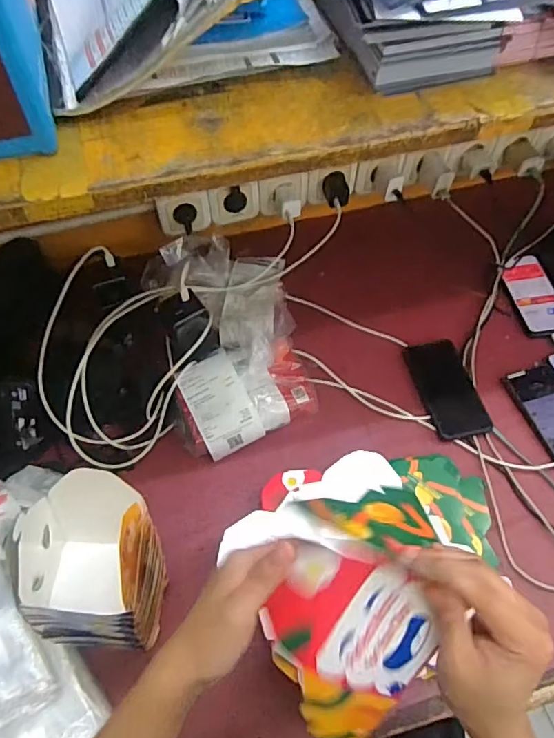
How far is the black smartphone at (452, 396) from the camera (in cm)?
75.5
